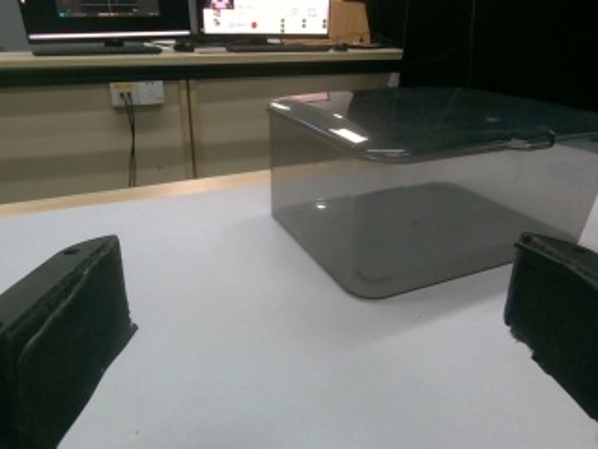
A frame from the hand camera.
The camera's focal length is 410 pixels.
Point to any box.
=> (430,188)
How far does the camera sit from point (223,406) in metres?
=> 0.191
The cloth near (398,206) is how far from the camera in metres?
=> not in frame
